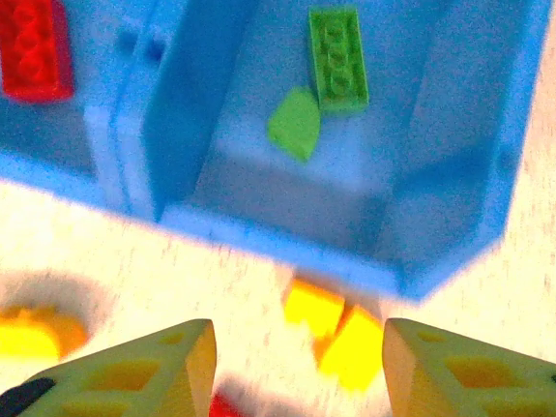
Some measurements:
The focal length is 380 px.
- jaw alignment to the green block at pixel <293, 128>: Left: 0 cm, up: 1 cm
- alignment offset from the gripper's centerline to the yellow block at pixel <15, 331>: Left: 15 cm, down: 8 cm
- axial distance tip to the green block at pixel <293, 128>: 15 cm
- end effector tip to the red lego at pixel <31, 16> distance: 25 cm
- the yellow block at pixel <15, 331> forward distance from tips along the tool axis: 8 cm
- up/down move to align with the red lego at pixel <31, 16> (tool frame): Up: 7 cm
